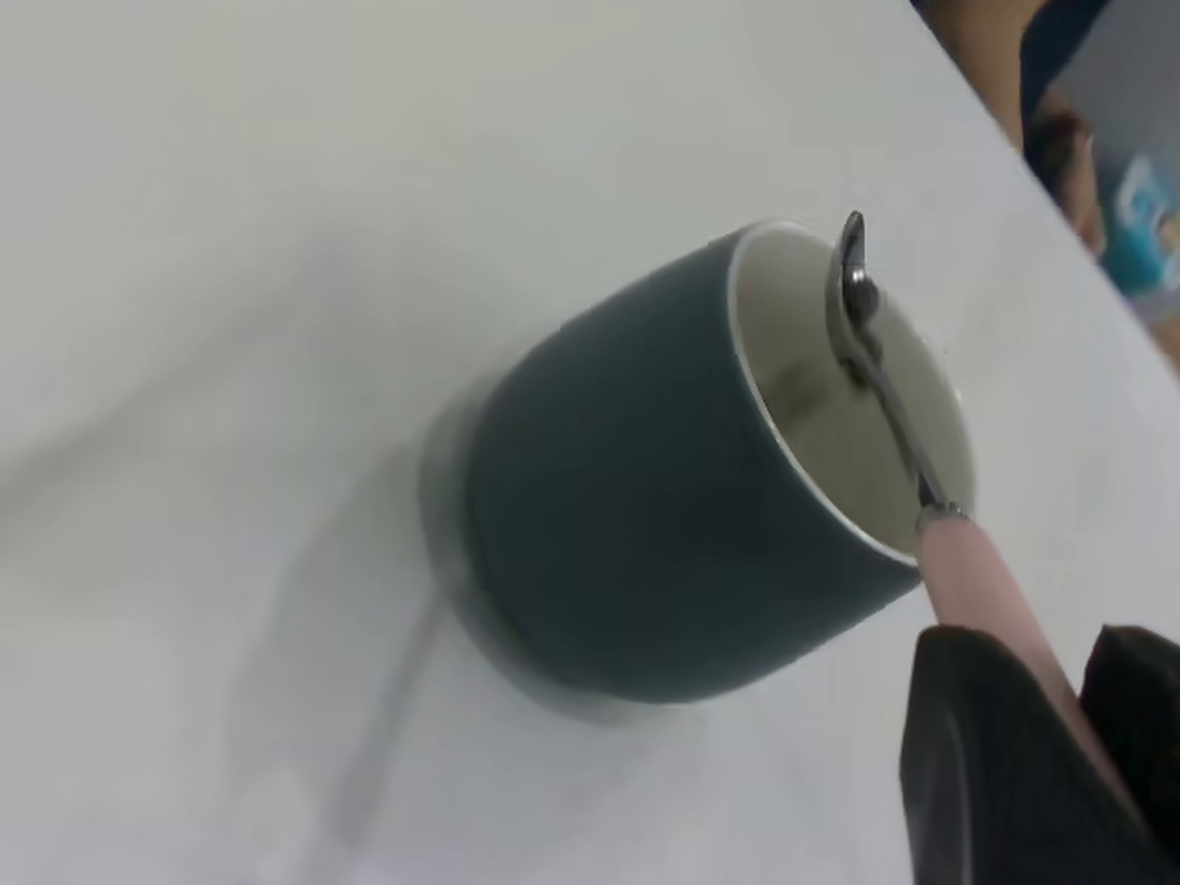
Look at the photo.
depth of the grey cup (inches) = 8.6
required jaw opening for the grey cup (inches) = 3.8
